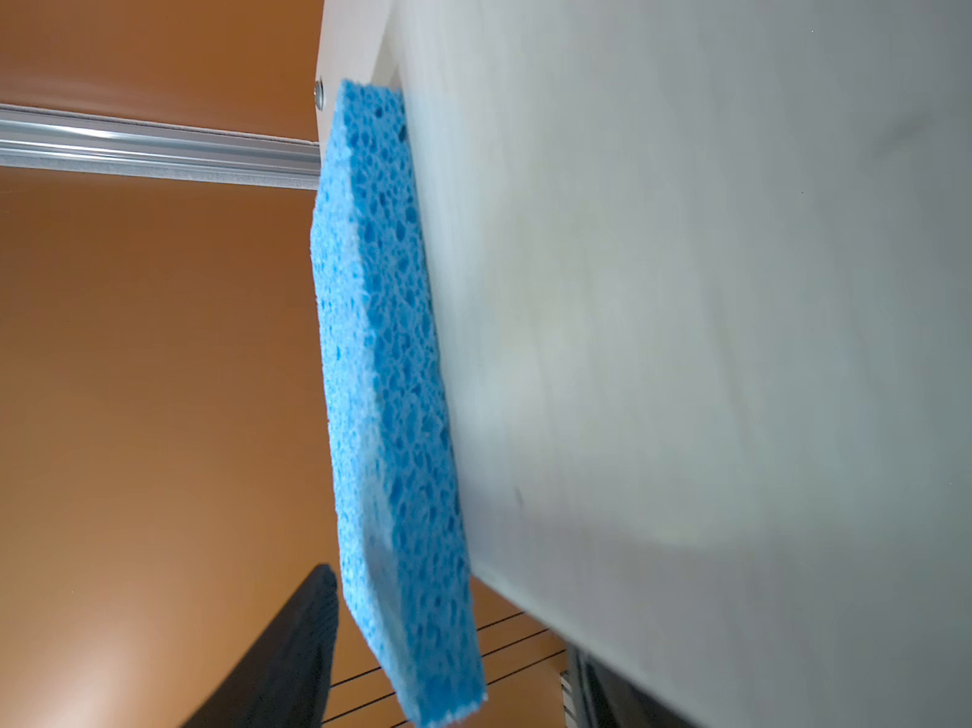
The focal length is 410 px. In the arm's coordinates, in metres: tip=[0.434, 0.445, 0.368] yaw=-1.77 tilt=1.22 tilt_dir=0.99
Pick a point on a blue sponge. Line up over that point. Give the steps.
Blue sponge: pixel (402, 540)
Spot straight below the gripper: (443, 585)
Gap right in the image ≈ 0.011 m, after correcting for the viewing angle (in raw pixels, the point is left of the landing spot)
Gap up in the image ≈ 0.018 m
Image right, in the arm's axes = (cos(yaw), sin(yaw)) = (cos(-1.77), sin(-1.77)) = (-0.198, -0.980)
Image up, in the arm's axes = (-sin(yaw), cos(yaw)) = (0.980, -0.198)
Move = gap right · image right + gap up · image up = 0.011 · (-0.198, -0.980) + 0.018 · (0.980, -0.198) = (0.015, -0.014) m
New position = tip + move = (0.434, 0.445) + (0.015, -0.014) = (0.449, 0.431) m
Length of the move = √(0.015² + (-0.014)²) = 0.021 m
Lined up before the move (within 0.02 m)? 0.021 ≥ 0.02, so no
